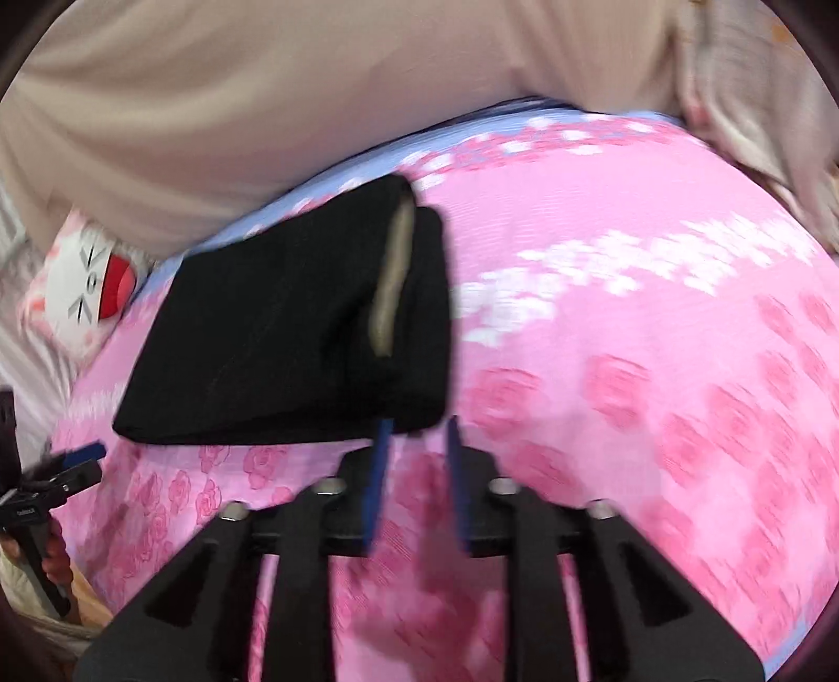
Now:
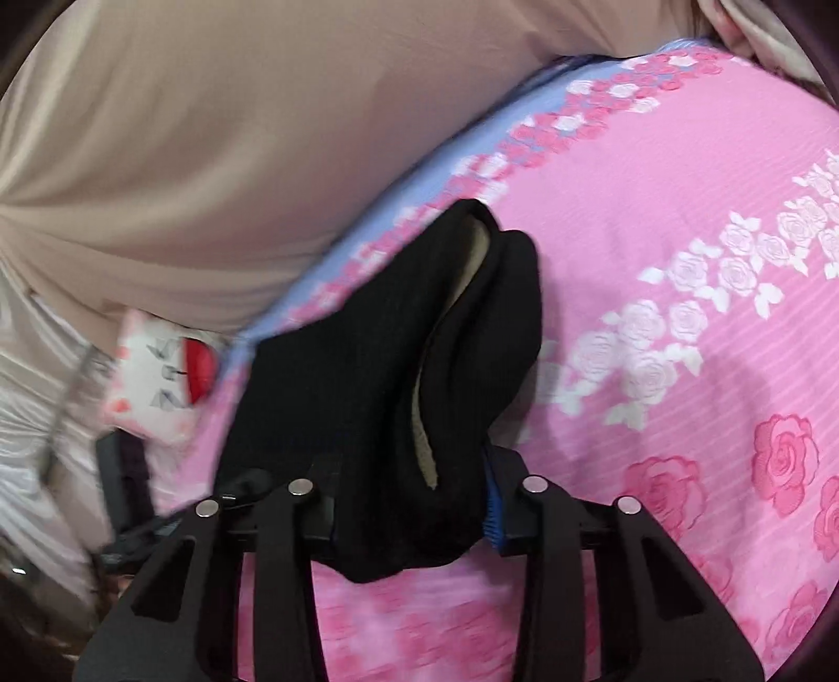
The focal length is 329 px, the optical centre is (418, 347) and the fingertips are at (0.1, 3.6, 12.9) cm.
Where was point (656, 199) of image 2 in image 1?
[556, 210]
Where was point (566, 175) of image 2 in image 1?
[495, 182]
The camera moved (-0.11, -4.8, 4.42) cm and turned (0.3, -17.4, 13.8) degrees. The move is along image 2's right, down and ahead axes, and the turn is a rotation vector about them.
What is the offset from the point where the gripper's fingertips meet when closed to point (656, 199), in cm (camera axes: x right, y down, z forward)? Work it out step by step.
In image 1: (556, 210)
Lens distortion: too large to triangulate
Estimated depth: about 14.4 cm
Right of the camera: about 14.4 cm
Down from the camera: about -9.0 cm
Offset = (right, down, depth) - fingertips = (14.4, -9.0, 14.4) - (0.1, 3.6, 12.9) = (14.3, -12.6, 1.5) cm
Between the fingers? no
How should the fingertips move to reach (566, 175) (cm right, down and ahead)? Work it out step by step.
In image 1: (495, 182)
Lens distortion: too large to triangulate
Estimated depth: about 21.2 cm
Right of the camera: about 11.6 cm
Down from the camera: about -13.5 cm
Offset = (right, down, depth) - fingertips = (11.6, -13.5, 21.2) - (0.1, 3.6, 12.9) = (11.5, -17.1, 8.3) cm
Between the fingers? no
